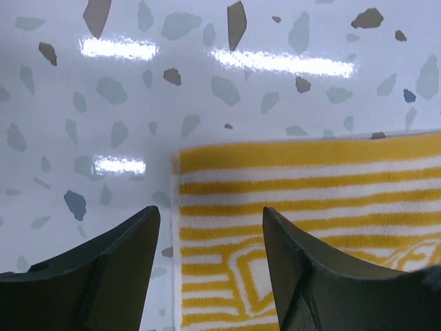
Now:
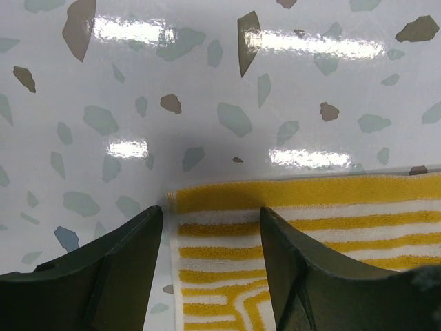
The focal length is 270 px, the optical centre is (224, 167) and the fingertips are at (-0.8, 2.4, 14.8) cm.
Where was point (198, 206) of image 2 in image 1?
[197, 166]
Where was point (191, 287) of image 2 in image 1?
[189, 246]
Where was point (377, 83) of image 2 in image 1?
[340, 61]
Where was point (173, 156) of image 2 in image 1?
[174, 123]
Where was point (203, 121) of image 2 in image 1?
[199, 91]
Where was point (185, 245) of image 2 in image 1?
[184, 204]
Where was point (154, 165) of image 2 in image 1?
[156, 131]
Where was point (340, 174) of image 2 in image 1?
[316, 139]
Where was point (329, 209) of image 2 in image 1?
[308, 169]
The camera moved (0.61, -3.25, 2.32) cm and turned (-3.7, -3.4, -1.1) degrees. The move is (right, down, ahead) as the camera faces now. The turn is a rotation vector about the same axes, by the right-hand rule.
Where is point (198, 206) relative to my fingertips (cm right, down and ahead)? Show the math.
Same point in image 1: (197, 166)
Lens distortion: small
Corrected for the turn = (197, 166) rotated by (3.7, 3.4, 1.1) degrees = (213, 148)
Parallax in y = 148 - 206 = -58 px
Pixels from centre = 148 - 167 = -19 px
Depth = (focal length × move down - pixels from centre × move ahead) / parallax = (270 × (-3.25) - (-19) × 2.32) / (-58) = (-877.5 - (-44.08)) / (-58) = -833.42 / (-58) = 14.4 cm
Right of the camera = (x - centre x) × depth / focal length = (198 - 224) × 14.4 / 270 = -1.4 cm
Down from the camera = (y - centre y) × depth / focal length = (206 - 167) × 14.4 / 270 = 2.1 cm
From the fingertips = (right, down, depth) - fingertips = (-1.4, 2.1, 14.4) - (-0.8, 2.4, 14.8) = (-0.6, -0.3, -0.4) cm
Is that point where the fingertips would close? yes
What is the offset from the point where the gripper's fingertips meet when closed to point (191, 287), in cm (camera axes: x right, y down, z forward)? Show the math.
Same point in image 1: (189, 246)
Lens distortion: small
Corrected for the turn = (189, 246) rotated by (3.7, 3.4, 1.1) degrees = (204, 226)
Parallax in y = 226 - 287 = -61 px
Pixels from centre = 226 - 167 = 59 px
Depth = (focal length × move down - pixels from centre × move ahead) / parallax = (270 × (-3.25) - 59 × 2.32) / (-61) = (-877.5 - 136.88) / (-61) = -1014.38 / (-61) = 16.6 cm
Right of the camera = (x - centre x) × depth / focal length = (191 - 224) × 16.6 / 270 = -2.0 cm
Down from the camera = (y - centre y) × depth / focal length = (287 - 167) × 16.6 / 270 = 7.4 cm
From the fingertips = (right, down, depth) - fingertips = (-2.0, 7.4, 16.6) - (-0.8, 2.4, 14.8) = (-1.2, 5.0, 1.8) cm
Is that point where the fingertips would close? no
